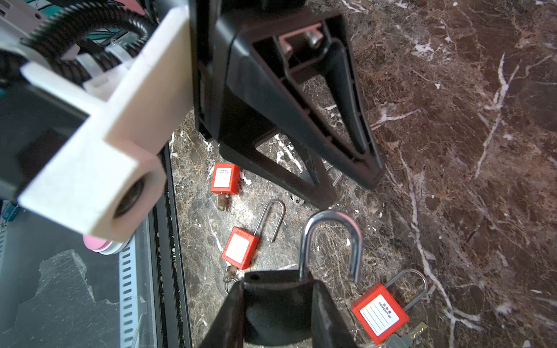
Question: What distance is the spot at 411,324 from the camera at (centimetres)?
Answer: The depth is 22.2 centimetres.

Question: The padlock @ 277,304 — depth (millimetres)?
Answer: It's roughly 84 millimetres from the lens.

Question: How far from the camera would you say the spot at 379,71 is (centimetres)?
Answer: Its depth is about 30.8 centimetres.

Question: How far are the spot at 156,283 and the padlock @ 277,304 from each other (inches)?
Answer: About 12.9 inches, straight-line.

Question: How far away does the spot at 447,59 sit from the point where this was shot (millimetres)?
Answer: That's 283 millimetres.

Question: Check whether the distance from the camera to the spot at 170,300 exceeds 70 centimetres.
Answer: no

